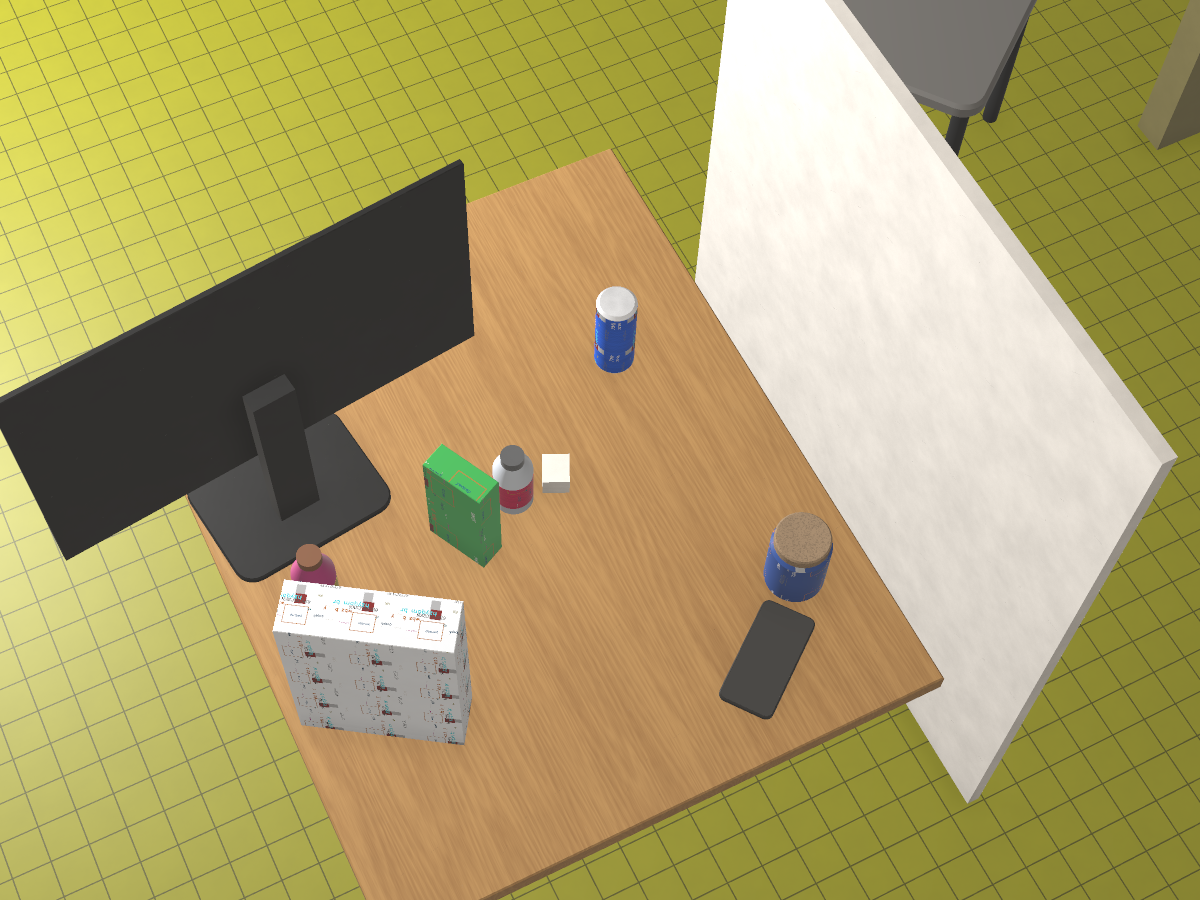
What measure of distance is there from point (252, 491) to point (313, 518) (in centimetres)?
8.8

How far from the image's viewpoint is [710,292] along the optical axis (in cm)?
312.7

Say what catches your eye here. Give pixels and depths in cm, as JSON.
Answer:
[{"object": "box", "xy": [463, 505], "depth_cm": 228.8}, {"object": "block", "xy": [555, 473], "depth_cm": 243.8}]

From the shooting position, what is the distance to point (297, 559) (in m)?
2.241

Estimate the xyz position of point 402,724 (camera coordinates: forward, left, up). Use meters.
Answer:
(2.251, 0.231, -0.321)

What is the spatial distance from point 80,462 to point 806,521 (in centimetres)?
84.9

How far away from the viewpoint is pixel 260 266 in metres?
2.027

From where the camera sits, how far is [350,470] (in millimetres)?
2454

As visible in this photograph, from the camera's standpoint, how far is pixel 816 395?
2.868 metres

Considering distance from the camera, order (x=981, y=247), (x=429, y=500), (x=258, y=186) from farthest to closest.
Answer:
1. (x=258, y=186)
2. (x=429, y=500)
3. (x=981, y=247)

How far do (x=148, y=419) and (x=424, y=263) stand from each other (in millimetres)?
358

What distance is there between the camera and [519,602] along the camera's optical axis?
7.808 ft

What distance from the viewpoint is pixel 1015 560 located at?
244.8cm

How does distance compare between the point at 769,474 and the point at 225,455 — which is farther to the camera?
the point at 769,474

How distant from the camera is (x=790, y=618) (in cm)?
236.9

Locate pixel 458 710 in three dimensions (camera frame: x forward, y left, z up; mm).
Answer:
(2190, 161, -297)

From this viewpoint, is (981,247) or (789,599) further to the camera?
(789,599)

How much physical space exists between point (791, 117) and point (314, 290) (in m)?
0.763
